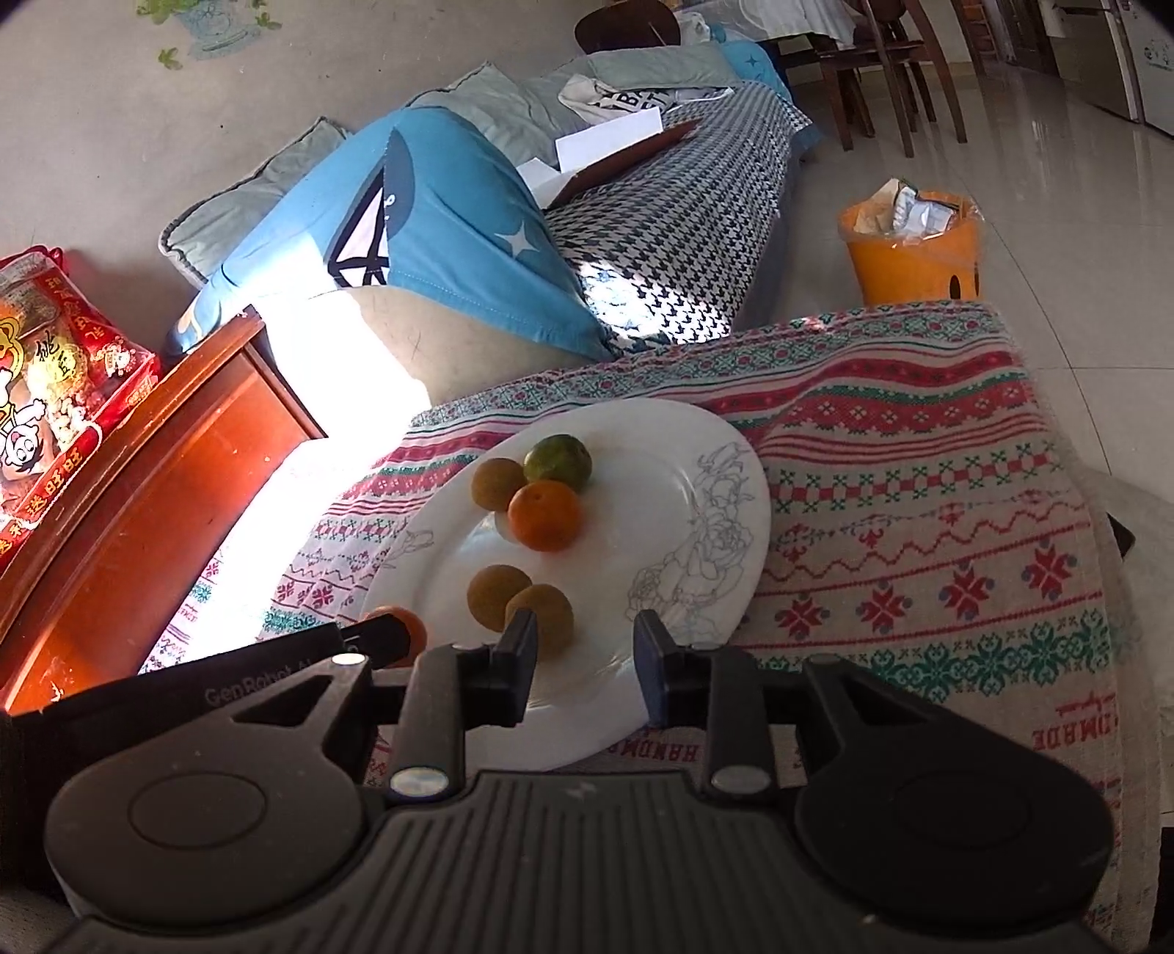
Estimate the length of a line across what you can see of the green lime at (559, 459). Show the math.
Real size ≈ 3.2 cm
Edge pixels: (527, 454), (592, 466)
Size in the image = √((592 - 527)² + (466 - 454)²) = 66 px
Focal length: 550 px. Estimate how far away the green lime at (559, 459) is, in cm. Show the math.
Distance = focal length × real size / size in the image = 550 × 3.2 / 66 = 26.7 cm
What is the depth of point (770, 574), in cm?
18.9
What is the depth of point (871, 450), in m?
0.204
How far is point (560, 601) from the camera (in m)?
0.197
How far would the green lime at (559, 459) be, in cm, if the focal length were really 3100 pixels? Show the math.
Distance = focal length × real size / size in the image = 3100 × 3.2 / 66 = 150.3 cm
